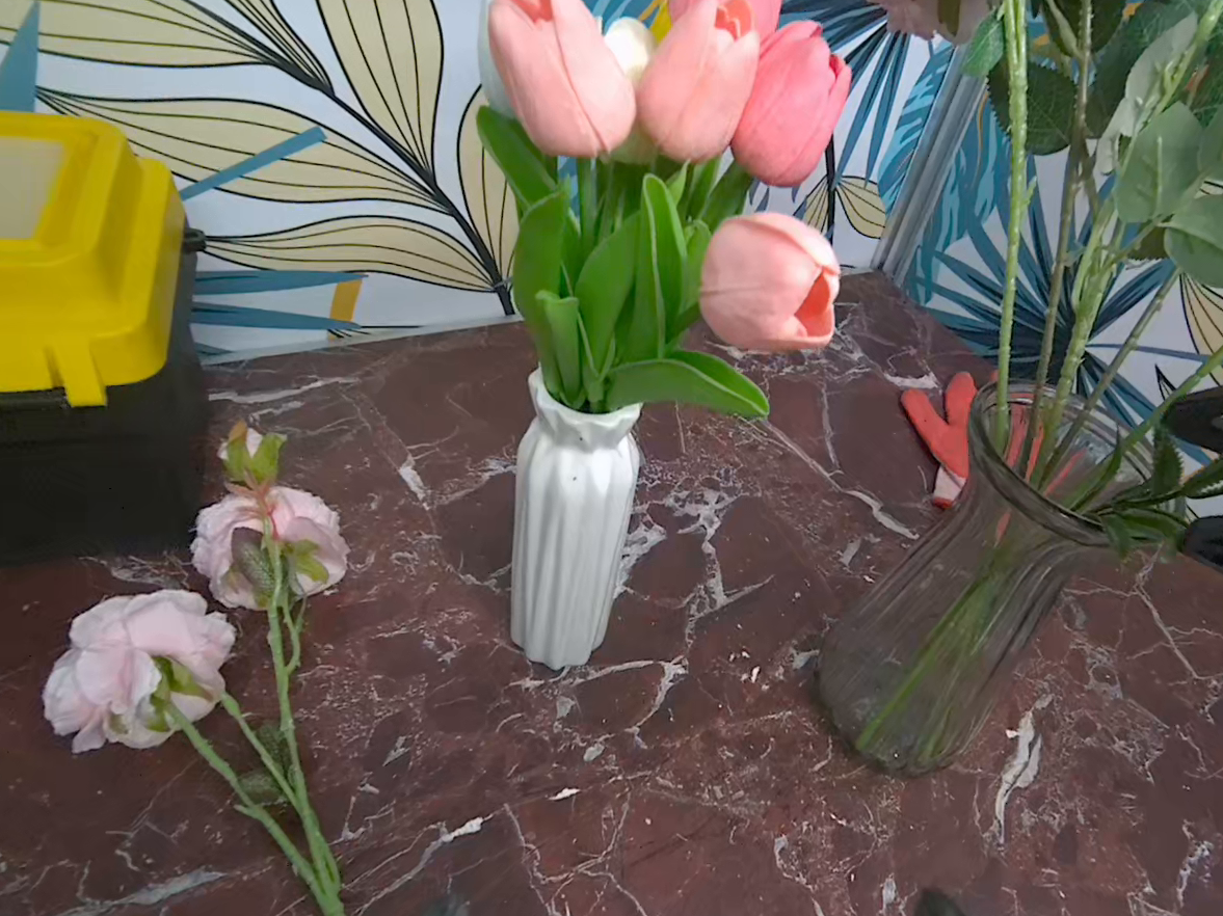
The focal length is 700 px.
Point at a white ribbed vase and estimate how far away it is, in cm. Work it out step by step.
Pixel: (578, 451)
Edge pixels: (516, 514), (627, 530)
Span in pixels = sqrt((627 - 516)^2 + (530 - 514)^2) = 112 px
Physical span ≈ 5.6 cm
Depth = focal length * physical span / span in pixels = 700 * 5.6 / 112 = 35.0 cm
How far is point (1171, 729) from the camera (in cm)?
50.9
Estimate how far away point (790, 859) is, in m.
0.39
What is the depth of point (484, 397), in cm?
58.1
